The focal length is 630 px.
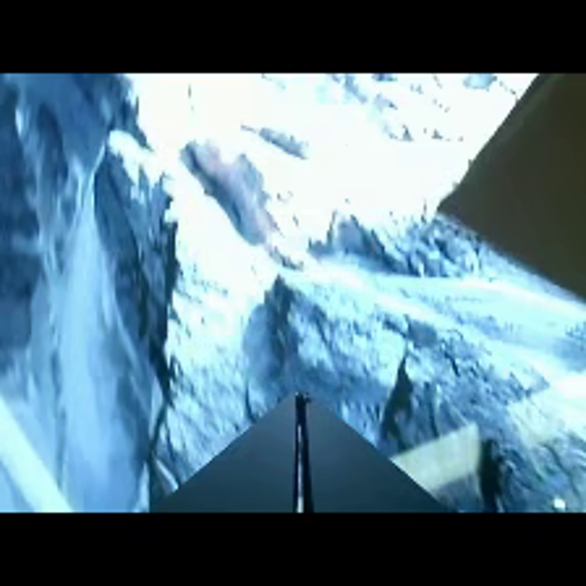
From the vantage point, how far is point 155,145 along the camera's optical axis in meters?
0.322

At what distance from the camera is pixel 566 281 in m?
0.298

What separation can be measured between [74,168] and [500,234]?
222mm

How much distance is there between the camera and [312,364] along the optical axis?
0.334m

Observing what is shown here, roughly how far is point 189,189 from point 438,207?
4.91 inches

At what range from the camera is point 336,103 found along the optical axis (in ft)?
0.984

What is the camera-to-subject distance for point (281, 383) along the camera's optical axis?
0.340 metres

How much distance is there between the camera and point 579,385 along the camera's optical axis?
0.309 m

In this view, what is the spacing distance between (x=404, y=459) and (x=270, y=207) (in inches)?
5.92

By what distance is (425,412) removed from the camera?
1.075 ft

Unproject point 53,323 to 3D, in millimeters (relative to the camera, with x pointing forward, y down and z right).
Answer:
(362, 11, -126)

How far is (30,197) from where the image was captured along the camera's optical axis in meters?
0.348

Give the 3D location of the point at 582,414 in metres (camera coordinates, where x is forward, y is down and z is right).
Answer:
(0.311, 0.055, 0.153)

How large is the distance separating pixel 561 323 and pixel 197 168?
19.5 centimetres

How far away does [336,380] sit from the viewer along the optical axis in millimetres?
334

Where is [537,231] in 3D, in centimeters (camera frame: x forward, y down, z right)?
(29.6, -3.4, 12.4)

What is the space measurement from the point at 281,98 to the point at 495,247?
0.411 ft
